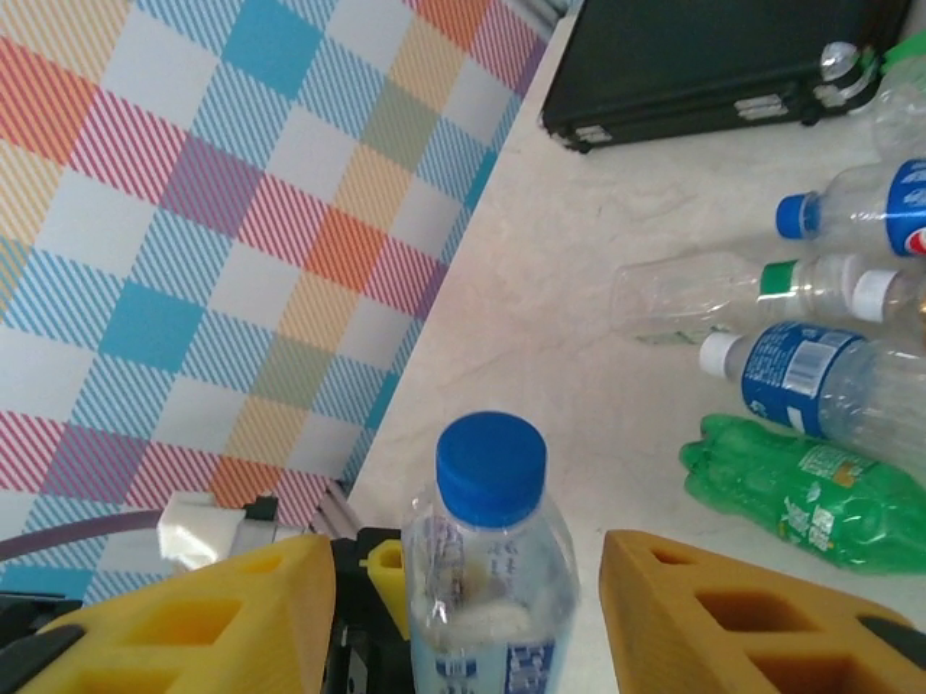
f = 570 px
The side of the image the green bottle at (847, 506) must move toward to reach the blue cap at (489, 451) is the left.
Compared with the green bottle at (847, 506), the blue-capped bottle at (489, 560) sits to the left in the photo.
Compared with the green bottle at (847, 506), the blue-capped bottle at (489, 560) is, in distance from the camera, closer.
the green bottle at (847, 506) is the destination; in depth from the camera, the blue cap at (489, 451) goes farther
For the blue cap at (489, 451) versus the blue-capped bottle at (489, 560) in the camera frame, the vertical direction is up.
